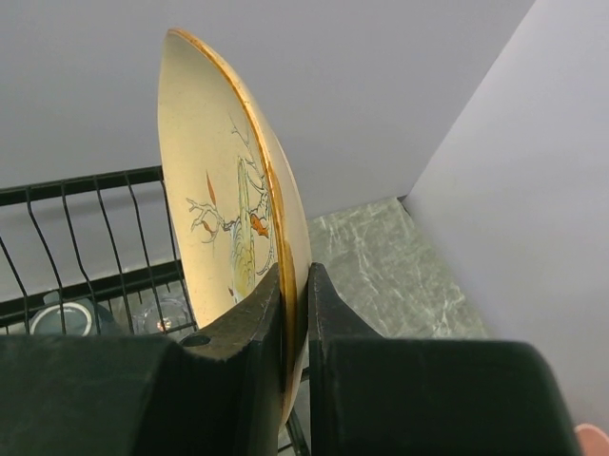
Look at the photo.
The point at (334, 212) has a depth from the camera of 0.66 m.
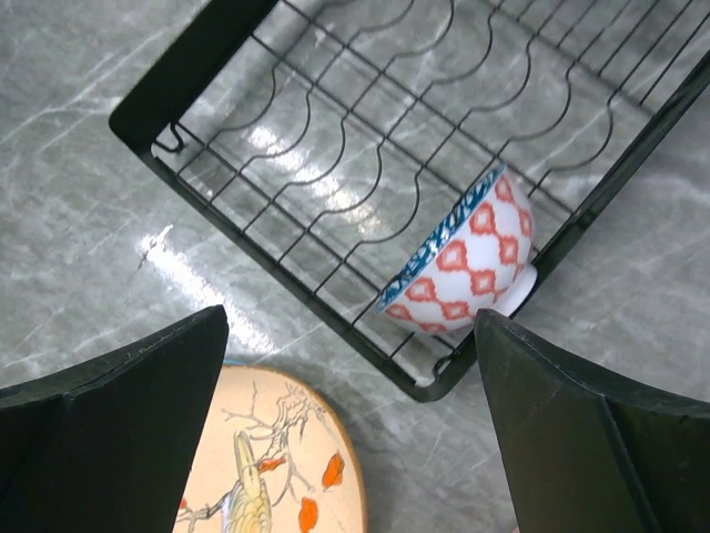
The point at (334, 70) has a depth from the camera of 0.35 m.
